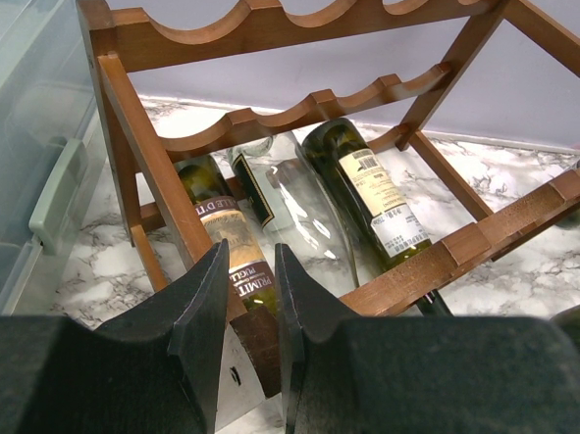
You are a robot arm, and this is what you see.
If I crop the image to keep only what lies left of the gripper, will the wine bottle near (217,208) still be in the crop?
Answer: yes
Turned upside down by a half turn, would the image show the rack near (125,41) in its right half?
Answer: yes
